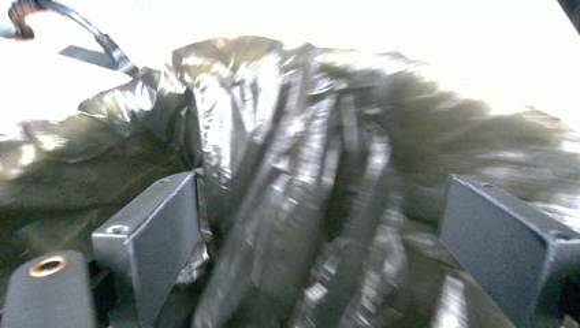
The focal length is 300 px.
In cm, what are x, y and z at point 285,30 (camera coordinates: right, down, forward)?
(-0.5, -15.5, 34.6)

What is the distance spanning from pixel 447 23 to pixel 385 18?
79 millimetres

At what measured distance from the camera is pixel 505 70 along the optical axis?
343mm

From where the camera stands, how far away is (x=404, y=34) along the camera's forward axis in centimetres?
35.1

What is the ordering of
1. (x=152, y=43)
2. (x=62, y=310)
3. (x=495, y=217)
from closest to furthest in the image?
(x=62, y=310) → (x=495, y=217) → (x=152, y=43)

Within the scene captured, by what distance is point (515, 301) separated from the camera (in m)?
0.069

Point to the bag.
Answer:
(272,137)

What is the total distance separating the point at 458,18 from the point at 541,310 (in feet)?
1.323

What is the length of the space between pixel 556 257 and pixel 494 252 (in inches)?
0.62

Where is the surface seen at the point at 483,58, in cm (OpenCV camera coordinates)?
(22.8, -12.5, 34.7)

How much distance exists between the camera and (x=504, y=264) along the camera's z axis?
0.072m

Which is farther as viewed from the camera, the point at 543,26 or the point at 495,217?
the point at 543,26

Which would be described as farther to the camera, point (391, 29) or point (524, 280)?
point (391, 29)

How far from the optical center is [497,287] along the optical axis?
2.93 inches

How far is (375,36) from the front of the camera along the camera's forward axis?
34.8cm

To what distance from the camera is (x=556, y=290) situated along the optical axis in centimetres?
6.2

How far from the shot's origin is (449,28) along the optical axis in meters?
0.360
